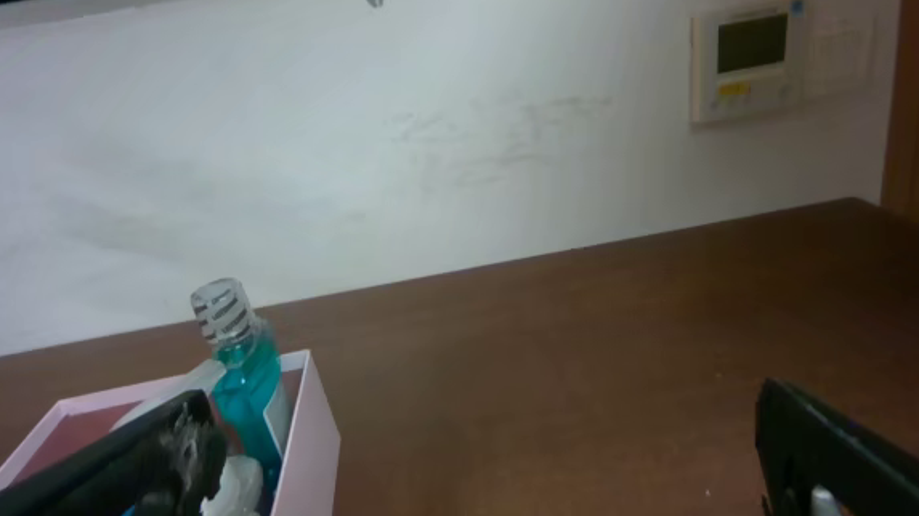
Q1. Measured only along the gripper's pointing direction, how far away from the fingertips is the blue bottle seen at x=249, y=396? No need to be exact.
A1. 18 cm

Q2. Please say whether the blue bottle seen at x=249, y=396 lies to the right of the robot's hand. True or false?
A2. False

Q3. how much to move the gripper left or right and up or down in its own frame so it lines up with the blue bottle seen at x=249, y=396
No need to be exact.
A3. 13 cm left, then 16 cm down

